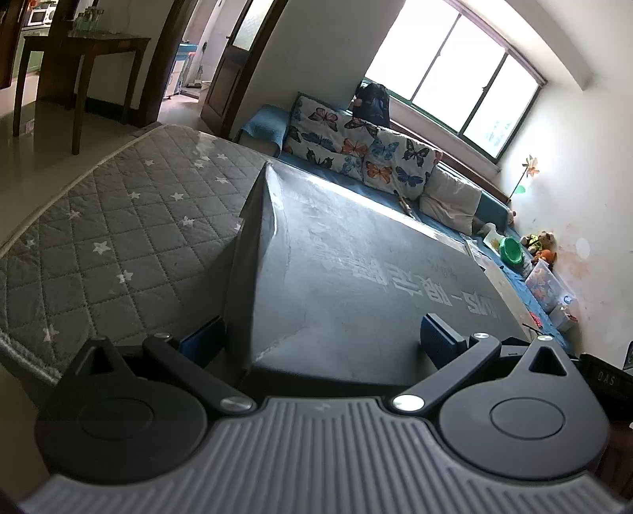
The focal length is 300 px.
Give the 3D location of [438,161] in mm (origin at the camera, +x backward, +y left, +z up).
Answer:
(-2276, -982, 729)

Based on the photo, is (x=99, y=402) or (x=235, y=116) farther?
(x=235, y=116)

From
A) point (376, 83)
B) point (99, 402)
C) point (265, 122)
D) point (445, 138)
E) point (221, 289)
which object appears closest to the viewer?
point (99, 402)

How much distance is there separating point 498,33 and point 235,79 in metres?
2.86

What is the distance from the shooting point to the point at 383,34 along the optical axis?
1.78 m

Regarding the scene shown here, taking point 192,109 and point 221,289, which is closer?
point 221,289

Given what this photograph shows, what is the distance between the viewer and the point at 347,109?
2.21m

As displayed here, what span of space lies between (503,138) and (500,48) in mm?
1164

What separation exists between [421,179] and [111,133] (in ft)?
8.53

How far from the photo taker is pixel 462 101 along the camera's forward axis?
9.197 ft

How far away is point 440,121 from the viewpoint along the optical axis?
2.94 meters

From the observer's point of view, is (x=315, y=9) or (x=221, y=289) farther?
(x=315, y=9)

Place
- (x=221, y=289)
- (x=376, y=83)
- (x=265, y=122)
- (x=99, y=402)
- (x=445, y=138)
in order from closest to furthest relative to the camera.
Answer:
(x=99, y=402) → (x=221, y=289) → (x=265, y=122) → (x=376, y=83) → (x=445, y=138)

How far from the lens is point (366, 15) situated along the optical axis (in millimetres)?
1676

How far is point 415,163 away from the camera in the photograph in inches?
87.36

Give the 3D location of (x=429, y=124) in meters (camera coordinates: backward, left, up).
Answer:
(-2.807, -1.144, 1.325)

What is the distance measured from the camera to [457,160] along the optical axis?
2.80m

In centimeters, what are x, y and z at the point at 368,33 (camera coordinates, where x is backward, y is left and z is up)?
(-176.6, -35.1, 161.2)

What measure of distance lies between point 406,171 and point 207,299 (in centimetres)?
215.8

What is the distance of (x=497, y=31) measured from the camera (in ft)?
7.01

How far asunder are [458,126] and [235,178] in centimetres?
324.9

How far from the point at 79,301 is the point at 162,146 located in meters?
0.41

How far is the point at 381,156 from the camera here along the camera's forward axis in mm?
2156
